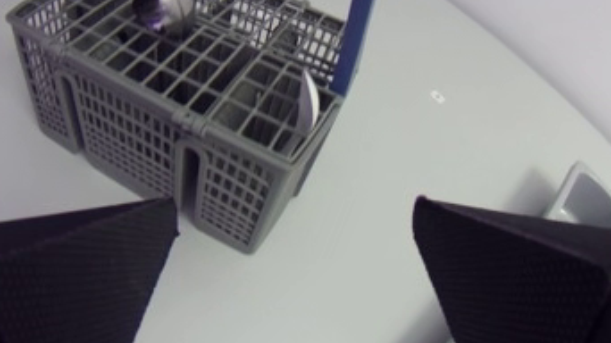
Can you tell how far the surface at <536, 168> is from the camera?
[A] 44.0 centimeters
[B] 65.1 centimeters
A
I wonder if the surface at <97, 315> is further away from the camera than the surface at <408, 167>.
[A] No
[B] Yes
A
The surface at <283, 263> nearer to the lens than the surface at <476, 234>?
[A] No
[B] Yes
A
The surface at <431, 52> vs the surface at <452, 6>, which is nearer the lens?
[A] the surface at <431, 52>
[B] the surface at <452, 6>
A
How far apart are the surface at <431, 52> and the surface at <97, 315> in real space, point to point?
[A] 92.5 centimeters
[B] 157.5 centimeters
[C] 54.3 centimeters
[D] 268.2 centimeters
C
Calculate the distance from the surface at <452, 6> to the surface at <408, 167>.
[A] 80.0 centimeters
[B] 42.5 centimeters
B
